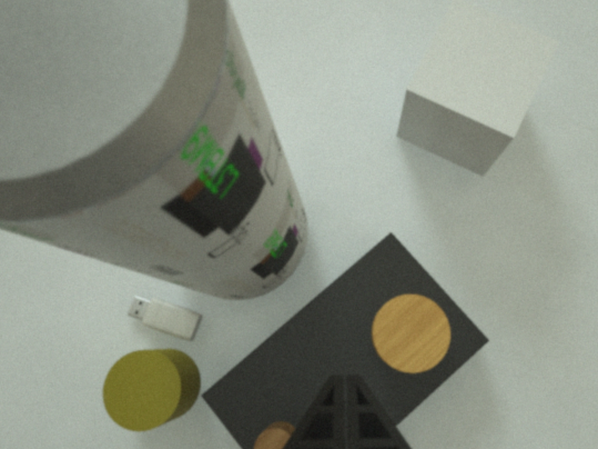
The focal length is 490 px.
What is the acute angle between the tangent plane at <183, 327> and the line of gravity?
Roughly 88 degrees.

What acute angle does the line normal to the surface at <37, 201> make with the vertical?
Roughly 45 degrees.

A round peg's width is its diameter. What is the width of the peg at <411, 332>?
Roughly 0.025 metres.

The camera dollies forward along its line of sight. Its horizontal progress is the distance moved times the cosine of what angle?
Roughly 75 degrees.

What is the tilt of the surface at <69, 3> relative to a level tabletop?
Roughly 0 degrees.

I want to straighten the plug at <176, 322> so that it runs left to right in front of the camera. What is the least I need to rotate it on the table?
Roughly 20 degrees.

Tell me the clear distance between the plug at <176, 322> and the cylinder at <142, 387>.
Roughly 0.005 metres.

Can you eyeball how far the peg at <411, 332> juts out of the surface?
Roughly 0.013 metres.

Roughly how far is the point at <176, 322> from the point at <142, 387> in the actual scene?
Roughly 0.028 metres.

